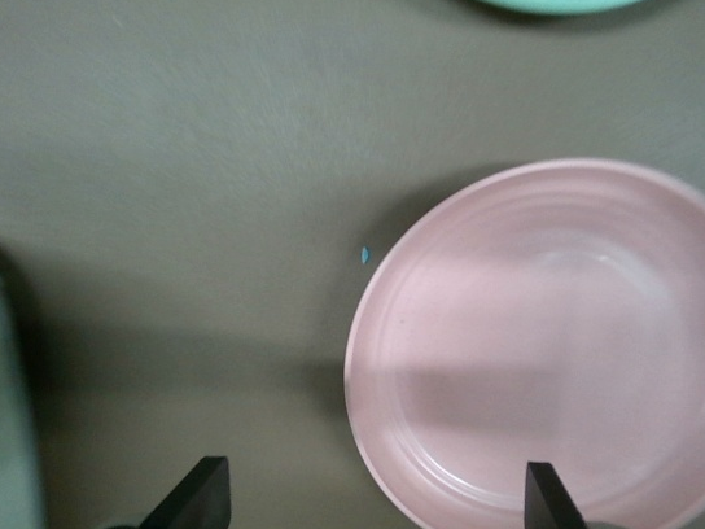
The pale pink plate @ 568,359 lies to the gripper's right.
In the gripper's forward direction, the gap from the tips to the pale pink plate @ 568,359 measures 9.7 cm.
